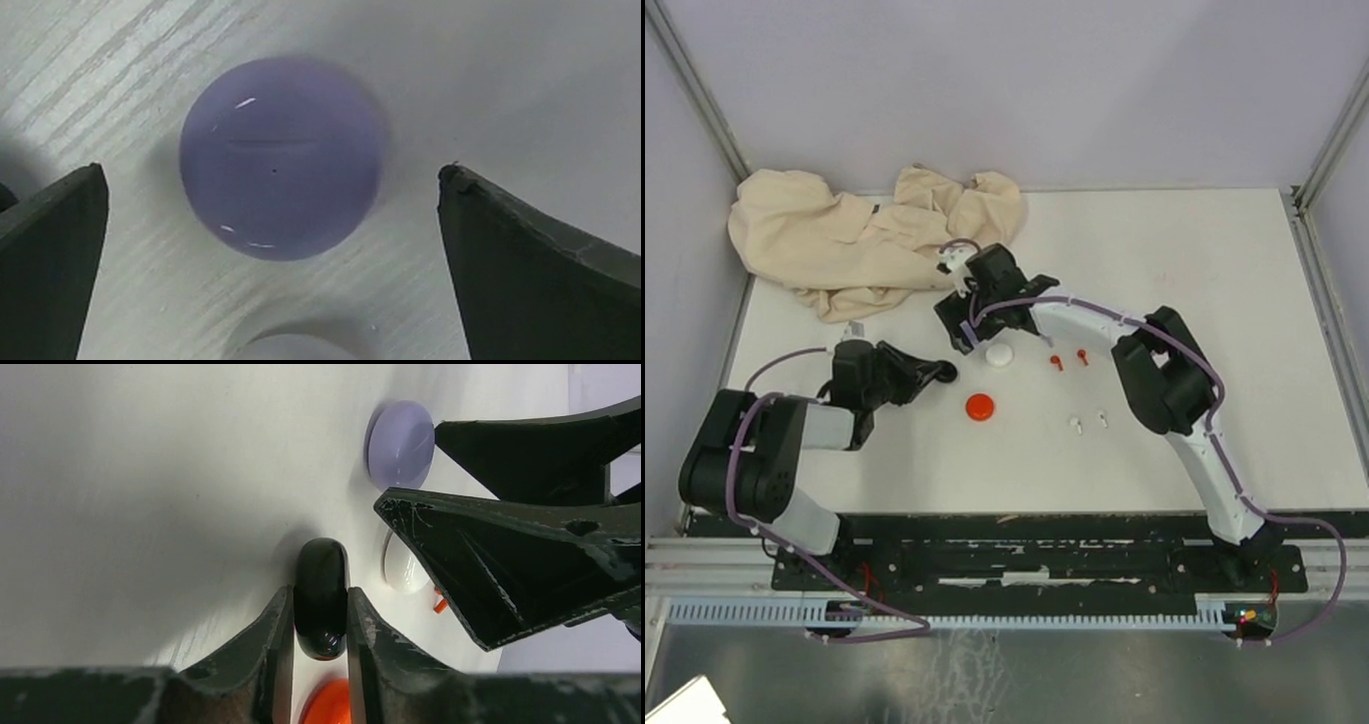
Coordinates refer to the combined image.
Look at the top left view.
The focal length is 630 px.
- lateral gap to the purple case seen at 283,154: Right 0.3 cm.
